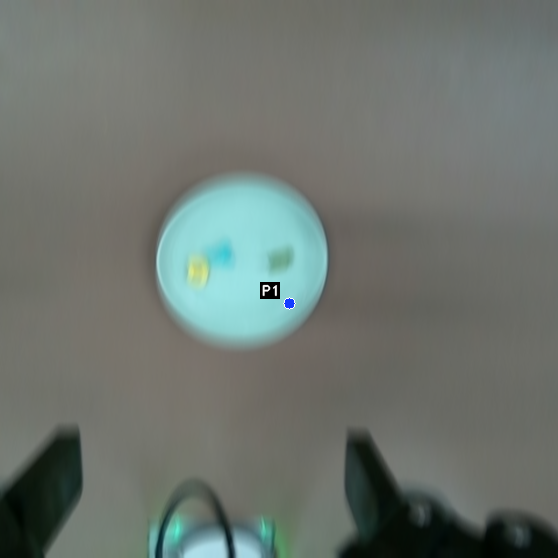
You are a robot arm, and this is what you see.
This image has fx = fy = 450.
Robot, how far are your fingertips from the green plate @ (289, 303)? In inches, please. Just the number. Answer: 15.8
